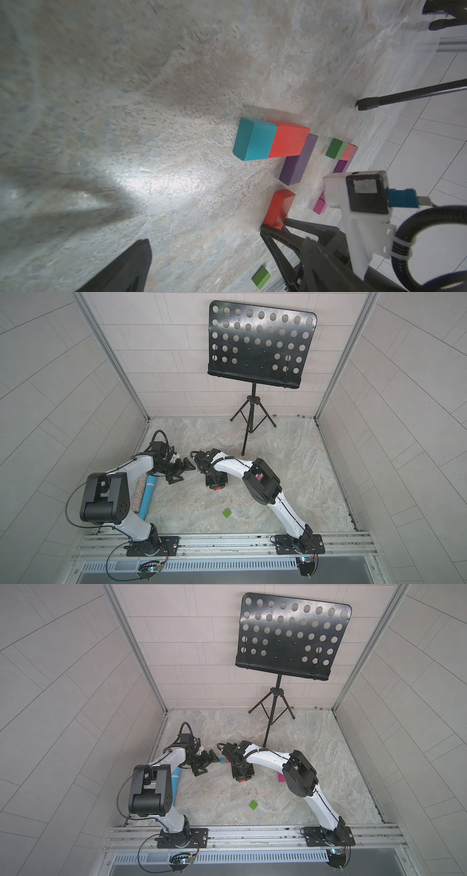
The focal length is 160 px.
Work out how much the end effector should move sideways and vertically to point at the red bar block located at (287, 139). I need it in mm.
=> Right by 57 mm and up by 29 mm
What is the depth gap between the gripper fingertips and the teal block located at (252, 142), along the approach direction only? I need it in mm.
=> 52 mm
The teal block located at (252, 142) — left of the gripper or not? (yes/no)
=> No
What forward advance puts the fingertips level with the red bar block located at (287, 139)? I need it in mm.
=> 79 mm
